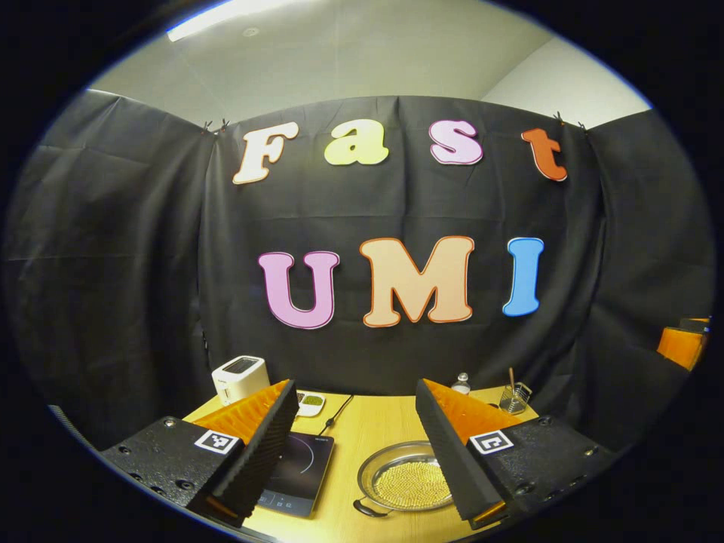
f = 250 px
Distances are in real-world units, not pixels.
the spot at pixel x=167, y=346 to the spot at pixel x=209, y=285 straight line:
35.3 cm.
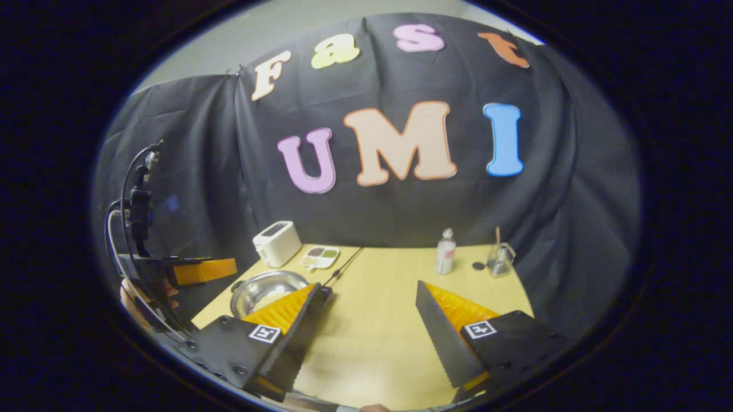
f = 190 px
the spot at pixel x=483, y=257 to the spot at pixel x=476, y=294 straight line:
22.7 cm.
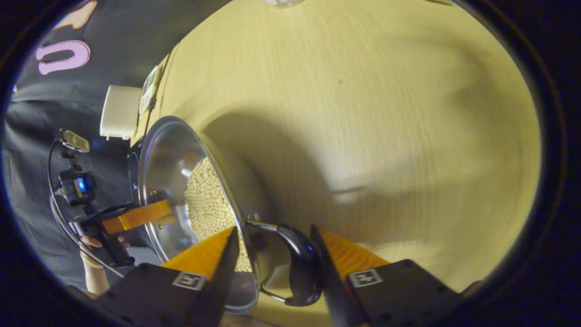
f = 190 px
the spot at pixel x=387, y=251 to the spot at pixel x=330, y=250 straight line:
7.5 cm.
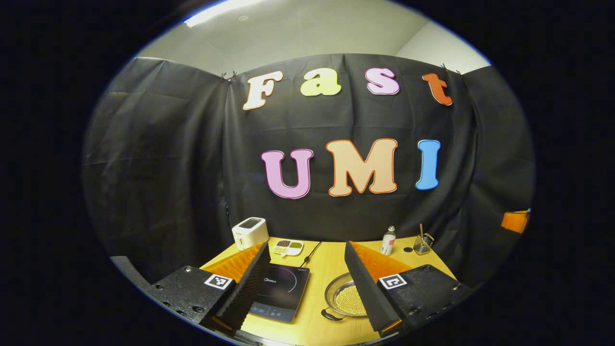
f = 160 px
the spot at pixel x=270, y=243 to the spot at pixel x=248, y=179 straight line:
45.2 cm.
